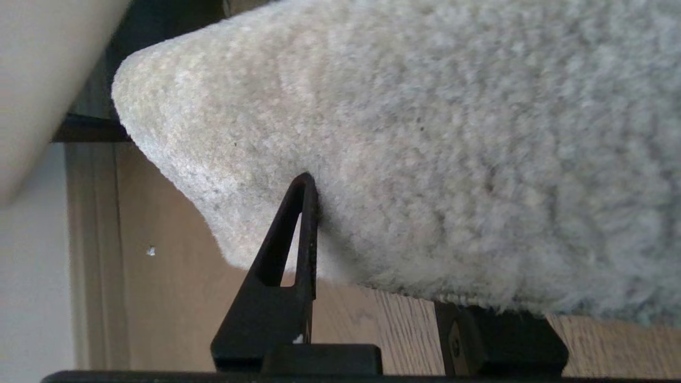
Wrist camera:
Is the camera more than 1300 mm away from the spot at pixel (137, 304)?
No.
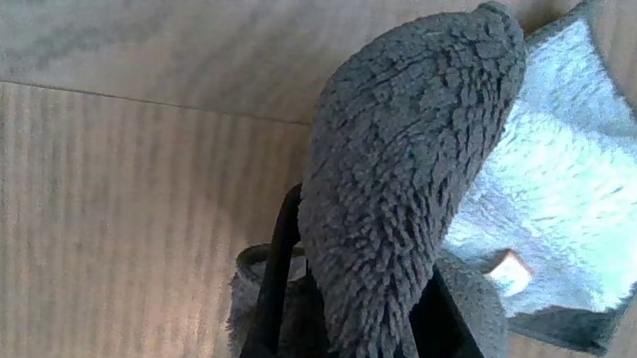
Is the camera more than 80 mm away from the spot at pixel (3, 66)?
Yes.
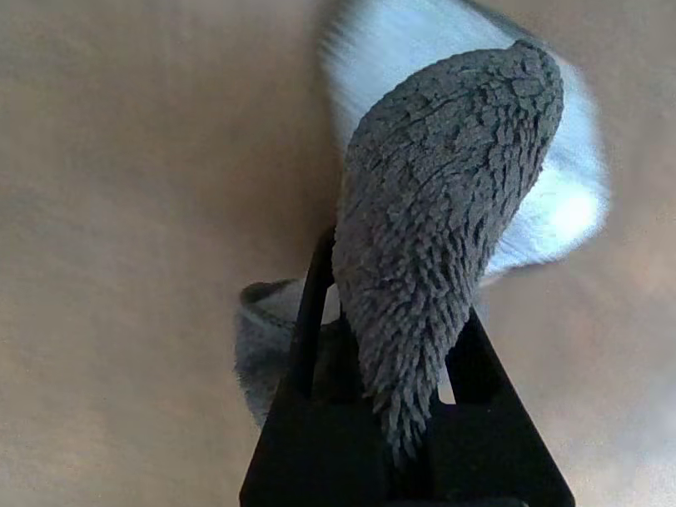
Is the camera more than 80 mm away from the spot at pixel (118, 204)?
Yes.
